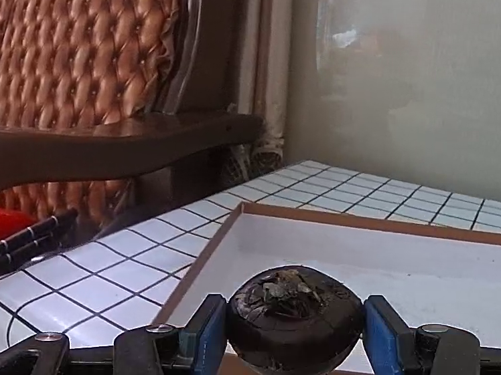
Distance to the camera of the box near (499, 287), compared with the dark round fruit near (295, 323): farther.
If the dark round fruit near (295, 323) were picked up and set down at the box near (499, 287), it would have traveled across the image to the right.
